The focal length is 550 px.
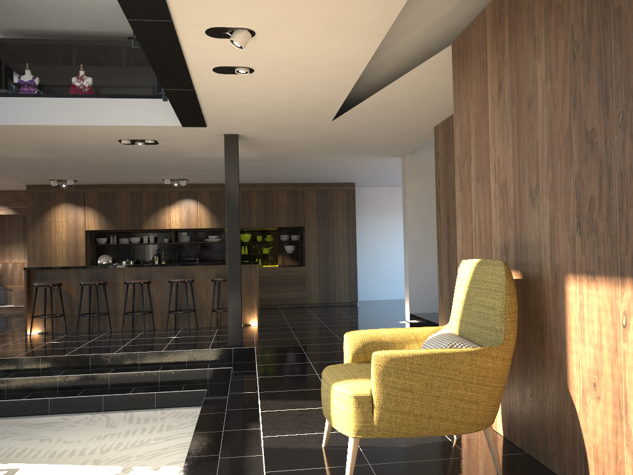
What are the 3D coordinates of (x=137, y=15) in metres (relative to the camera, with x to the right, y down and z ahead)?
(-1.13, -1.45, 3.45)

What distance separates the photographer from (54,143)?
7.29 meters

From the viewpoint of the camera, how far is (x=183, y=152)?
815cm

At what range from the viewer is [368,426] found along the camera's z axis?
2.62 meters

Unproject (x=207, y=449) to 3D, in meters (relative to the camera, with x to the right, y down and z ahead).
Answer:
(-0.85, 1.60, 4.27)

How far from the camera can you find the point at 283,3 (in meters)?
3.37

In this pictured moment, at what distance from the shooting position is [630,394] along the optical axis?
87.8 inches

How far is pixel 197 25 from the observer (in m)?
3.67

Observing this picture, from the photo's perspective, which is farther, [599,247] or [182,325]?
[182,325]

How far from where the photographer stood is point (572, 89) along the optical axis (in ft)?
8.45

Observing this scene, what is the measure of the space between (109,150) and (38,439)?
4.19 metres

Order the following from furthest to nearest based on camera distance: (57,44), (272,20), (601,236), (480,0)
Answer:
1. (57,44)
2. (480,0)
3. (272,20)
4. (601,236)

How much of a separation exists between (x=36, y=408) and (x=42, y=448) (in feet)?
3.87

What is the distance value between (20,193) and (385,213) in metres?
8.25

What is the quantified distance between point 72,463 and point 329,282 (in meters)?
7.88

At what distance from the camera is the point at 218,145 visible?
25.3 ft

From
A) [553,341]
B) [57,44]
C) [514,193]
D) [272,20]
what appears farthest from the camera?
[57,44]

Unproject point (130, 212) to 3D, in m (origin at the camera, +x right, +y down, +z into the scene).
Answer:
(-3.91, -0.69, 11.54)

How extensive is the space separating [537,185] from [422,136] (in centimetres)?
464

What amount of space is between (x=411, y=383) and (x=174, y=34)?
9.18 feet

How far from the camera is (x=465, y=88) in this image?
3831mm
